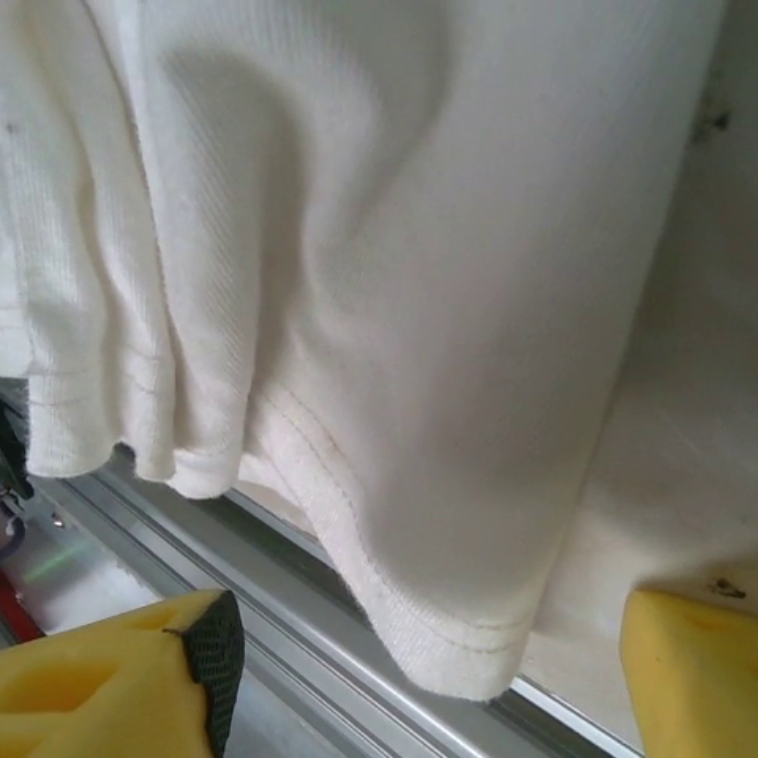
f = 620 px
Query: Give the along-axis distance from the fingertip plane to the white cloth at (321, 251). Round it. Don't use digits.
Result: Two centimetres.
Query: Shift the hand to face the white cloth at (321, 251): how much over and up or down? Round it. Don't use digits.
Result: Two centimetres to the left, five centimetres up.
